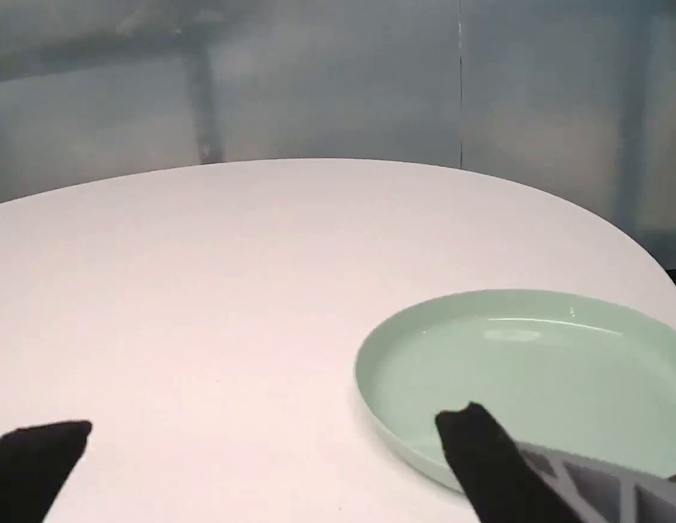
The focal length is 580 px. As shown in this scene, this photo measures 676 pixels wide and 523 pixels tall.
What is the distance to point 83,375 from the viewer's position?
1.175ft

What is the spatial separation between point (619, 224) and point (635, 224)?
1.25 inches

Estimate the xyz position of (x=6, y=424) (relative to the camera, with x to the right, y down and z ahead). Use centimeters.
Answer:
(-19.4, 9.6, 31.1)

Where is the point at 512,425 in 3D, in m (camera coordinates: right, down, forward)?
(0.089, 0.082, 0.294)

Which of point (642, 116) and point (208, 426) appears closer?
point (208, 426)

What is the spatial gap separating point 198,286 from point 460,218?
0.276 metres

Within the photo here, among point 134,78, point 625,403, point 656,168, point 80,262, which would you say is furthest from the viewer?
point 656,168

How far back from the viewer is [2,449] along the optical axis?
0.270ft

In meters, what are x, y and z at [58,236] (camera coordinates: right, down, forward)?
(-0.322, -0.032, 0.638)

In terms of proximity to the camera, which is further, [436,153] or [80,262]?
[436,153]

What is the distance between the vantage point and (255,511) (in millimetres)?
247

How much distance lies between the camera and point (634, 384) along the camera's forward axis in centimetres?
31.4

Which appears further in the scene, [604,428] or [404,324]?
[404,324]

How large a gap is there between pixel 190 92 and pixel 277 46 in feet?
0.562

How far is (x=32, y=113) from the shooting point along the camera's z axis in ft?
3.248

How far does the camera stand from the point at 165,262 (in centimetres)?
53.5

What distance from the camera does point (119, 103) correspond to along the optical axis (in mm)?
992

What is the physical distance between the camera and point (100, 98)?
98.7cm

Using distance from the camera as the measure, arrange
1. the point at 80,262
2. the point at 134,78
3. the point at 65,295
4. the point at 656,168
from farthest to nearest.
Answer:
the point at 656,168, the point at 134,78, the point at 80,262, the point at 65,295

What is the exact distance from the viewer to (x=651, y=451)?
263mm

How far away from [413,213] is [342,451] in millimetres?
372

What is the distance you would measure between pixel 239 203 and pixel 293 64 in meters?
0.384

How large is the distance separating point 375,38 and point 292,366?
0.754 metres
